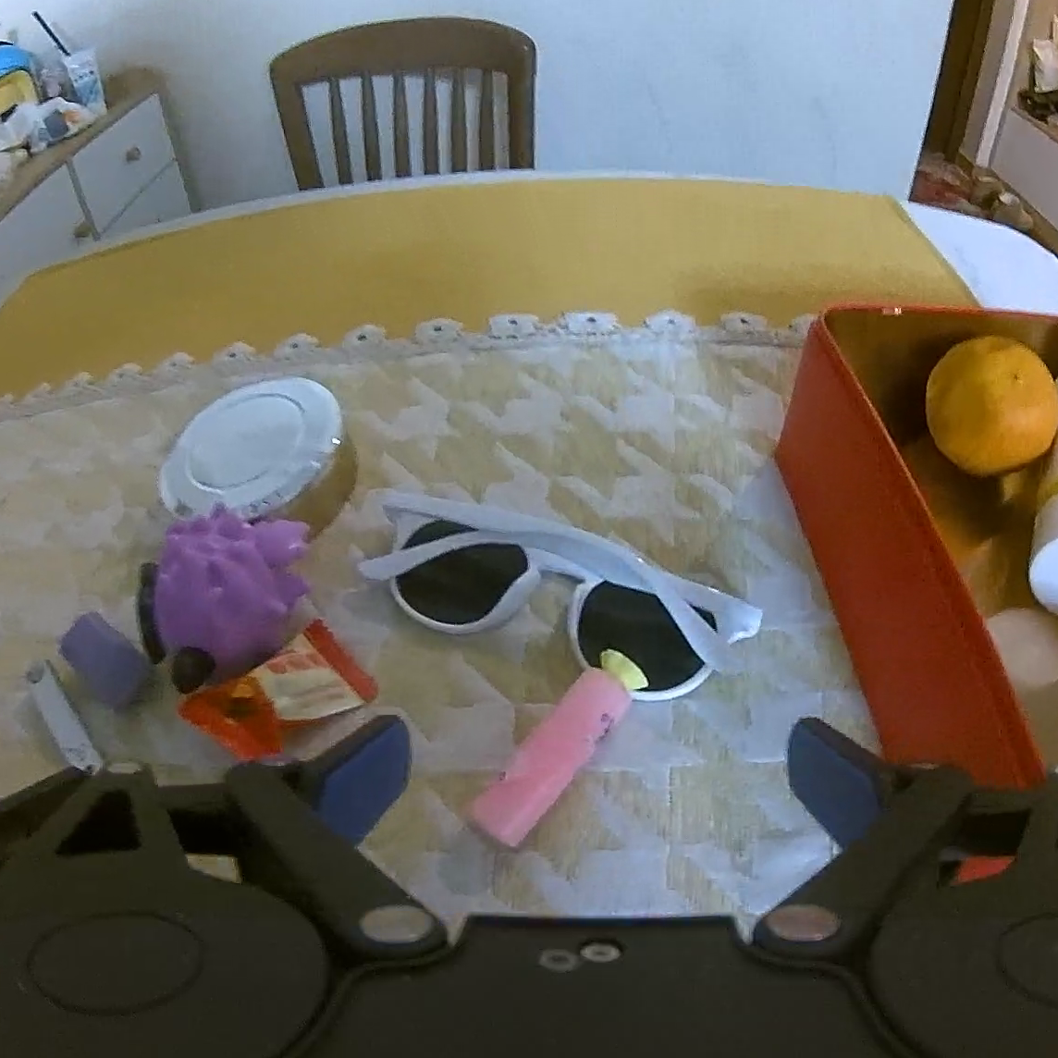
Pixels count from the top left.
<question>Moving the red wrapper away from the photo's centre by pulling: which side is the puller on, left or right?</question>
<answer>left</answer>
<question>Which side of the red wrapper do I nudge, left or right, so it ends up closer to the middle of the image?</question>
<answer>left</answer>
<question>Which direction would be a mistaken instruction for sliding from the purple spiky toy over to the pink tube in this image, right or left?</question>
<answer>left</answer>
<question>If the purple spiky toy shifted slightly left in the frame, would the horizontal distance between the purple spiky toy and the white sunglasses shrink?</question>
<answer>no</answer>
